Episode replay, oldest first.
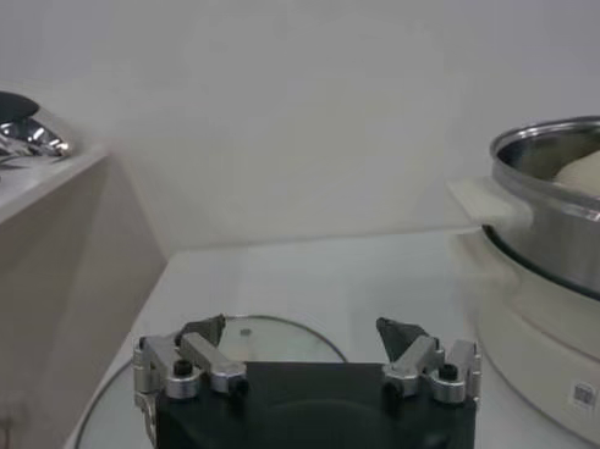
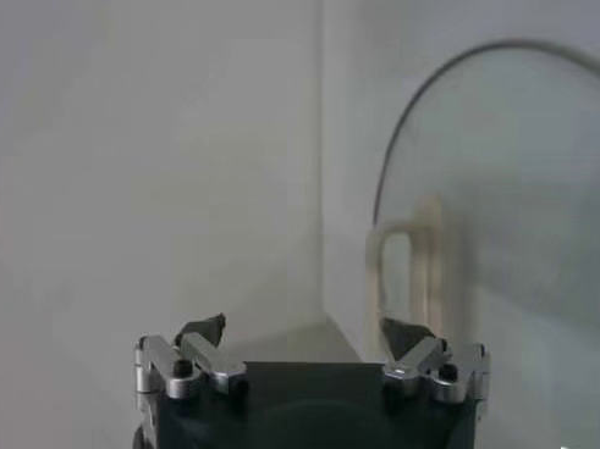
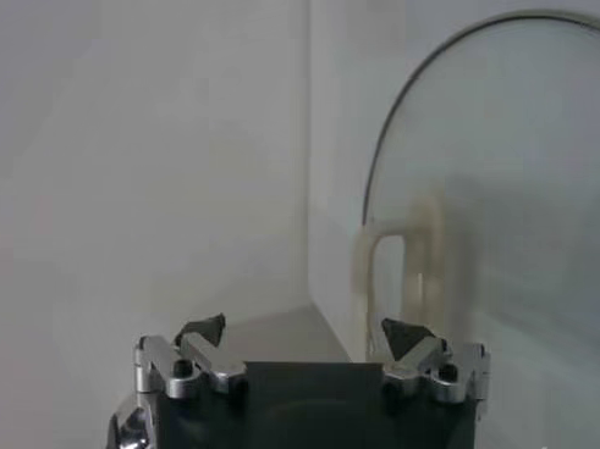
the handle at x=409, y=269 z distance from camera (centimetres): 30
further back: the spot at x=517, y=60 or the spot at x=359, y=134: spot at x=359, y=134
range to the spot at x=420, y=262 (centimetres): 29
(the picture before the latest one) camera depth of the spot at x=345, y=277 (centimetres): 52
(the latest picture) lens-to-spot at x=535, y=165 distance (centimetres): 19
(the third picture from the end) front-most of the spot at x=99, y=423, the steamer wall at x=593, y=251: steamer wall at x=593, y=251
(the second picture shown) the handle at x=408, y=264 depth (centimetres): 33
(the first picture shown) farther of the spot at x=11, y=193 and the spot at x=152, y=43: spot at x=152, y=43
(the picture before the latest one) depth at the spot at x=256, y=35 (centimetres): 54
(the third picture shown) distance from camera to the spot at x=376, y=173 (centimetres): 34
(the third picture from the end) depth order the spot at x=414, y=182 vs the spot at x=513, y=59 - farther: spot at x=414, y=182
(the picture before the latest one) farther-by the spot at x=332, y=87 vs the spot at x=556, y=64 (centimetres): 32
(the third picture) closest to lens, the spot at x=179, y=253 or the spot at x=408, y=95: spot at x=408, y=95
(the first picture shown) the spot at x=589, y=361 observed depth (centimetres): 31
